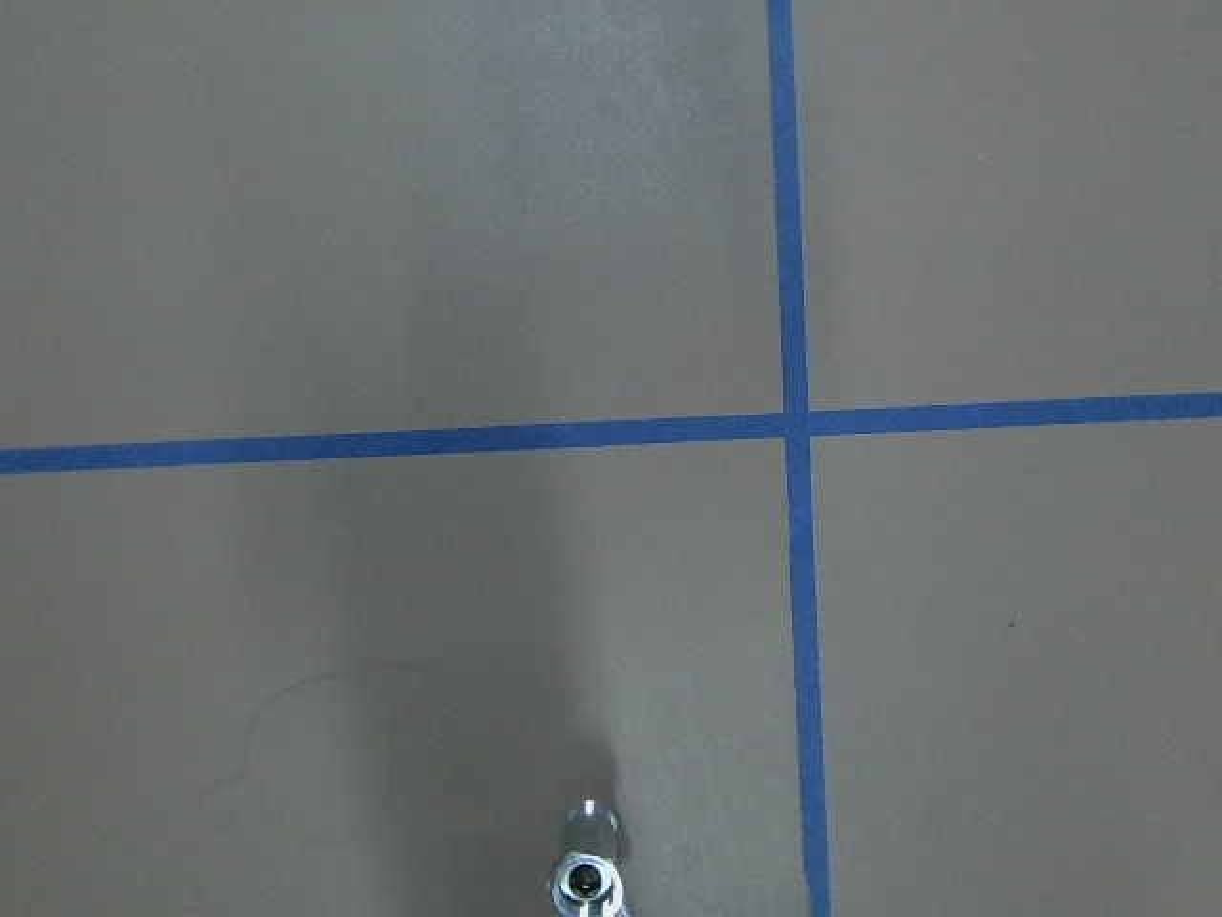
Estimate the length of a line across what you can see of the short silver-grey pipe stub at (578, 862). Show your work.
True size ≈ 2.2 cm
Opposite edges: (556, 866), (617, 857)
Size in the image = √((617 - 556)² + (866 - 857)²) = 62 px
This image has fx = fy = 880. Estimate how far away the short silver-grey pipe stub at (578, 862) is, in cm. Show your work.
Depth = focal length × true size / size in the image = 880 × 2.2 / 62 = 31.2 cm
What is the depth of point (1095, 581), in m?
0.35
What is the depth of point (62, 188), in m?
0.36
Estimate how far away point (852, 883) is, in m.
0.35
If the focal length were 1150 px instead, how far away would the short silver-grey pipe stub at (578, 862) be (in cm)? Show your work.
Depth = focal length × true size / size in the image = 1150 × 2.2 / 62 = 40.8 cm
